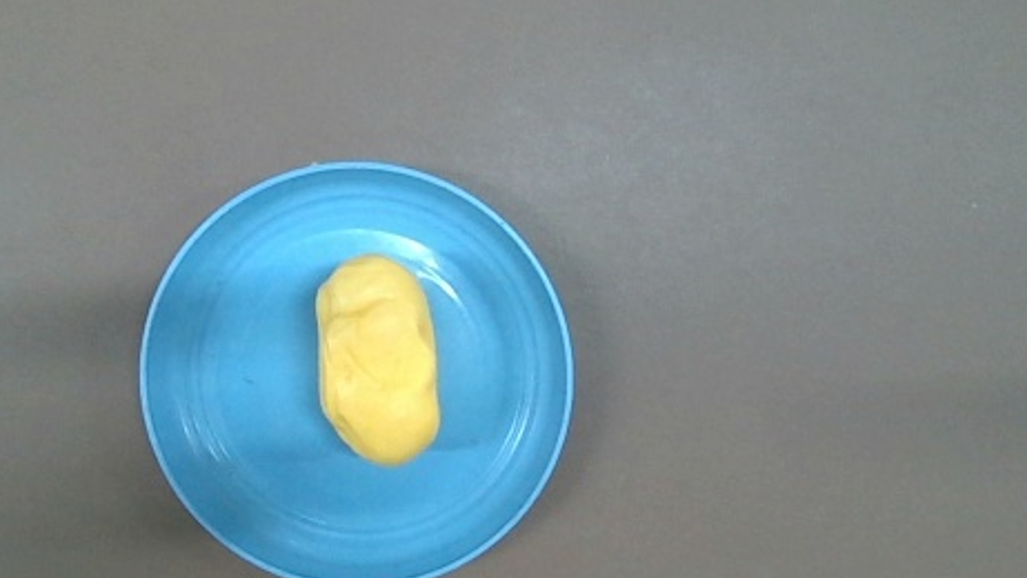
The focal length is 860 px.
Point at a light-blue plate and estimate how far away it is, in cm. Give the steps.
Position in the image: (252, 454)
Edge pixels: (205, 223), (510, 528)
Apparent span = sqrt((510 - 205)**2 + (528 - 223)**2) = 431 px
True span ~ 19.6 cm
Depth = focal length * true span / apparent span = 860 * 19.6 / 431 = 39.1 cm
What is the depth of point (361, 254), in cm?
37.3
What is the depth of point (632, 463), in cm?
41.5
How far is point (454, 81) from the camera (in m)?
0.400
